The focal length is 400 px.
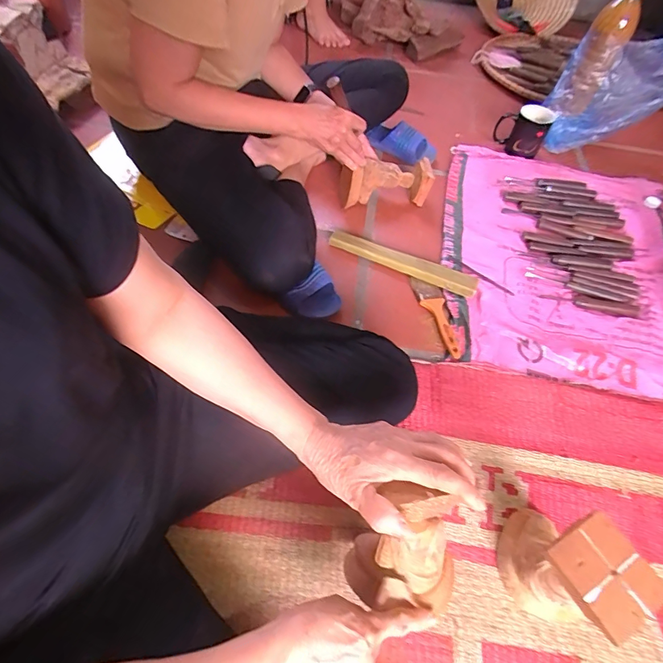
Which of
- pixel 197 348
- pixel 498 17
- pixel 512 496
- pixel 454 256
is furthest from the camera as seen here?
pixel 498 17

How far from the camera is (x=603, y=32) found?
0.790 meters

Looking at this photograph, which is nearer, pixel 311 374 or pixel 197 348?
pixel 197 348

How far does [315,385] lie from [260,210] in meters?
0.300

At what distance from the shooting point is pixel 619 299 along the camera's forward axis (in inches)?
28.18

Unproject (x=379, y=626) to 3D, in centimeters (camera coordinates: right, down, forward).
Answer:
(4.3, 26.5, 35.8)

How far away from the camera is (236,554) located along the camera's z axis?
0.476 meters

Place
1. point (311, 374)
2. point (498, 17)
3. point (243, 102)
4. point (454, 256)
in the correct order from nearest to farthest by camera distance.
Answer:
1. point (311, 374)
2. point (243, 102)
3. point (454, 256)
4. point (498, 17)

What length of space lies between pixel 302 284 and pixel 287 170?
267 millimetres

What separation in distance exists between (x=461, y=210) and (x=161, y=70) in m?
0.592

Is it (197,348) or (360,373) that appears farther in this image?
(360,373)

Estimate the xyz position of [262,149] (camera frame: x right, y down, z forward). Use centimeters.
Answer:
(-13.2, -35.1, 77.1)

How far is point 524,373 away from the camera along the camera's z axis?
629mm

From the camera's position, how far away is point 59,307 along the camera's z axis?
23.3 cm

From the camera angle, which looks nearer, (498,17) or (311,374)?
(311,374)

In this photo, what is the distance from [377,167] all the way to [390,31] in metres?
0.662

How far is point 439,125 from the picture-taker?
1013mm

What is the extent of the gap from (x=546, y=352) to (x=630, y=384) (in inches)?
5.10

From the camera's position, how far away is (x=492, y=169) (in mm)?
921

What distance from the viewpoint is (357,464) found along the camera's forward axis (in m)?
0.348

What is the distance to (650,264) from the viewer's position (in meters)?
0.777

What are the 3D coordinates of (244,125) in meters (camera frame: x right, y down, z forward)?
(-0.142, -0.338, 0.655)

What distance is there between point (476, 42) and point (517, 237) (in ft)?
2.855
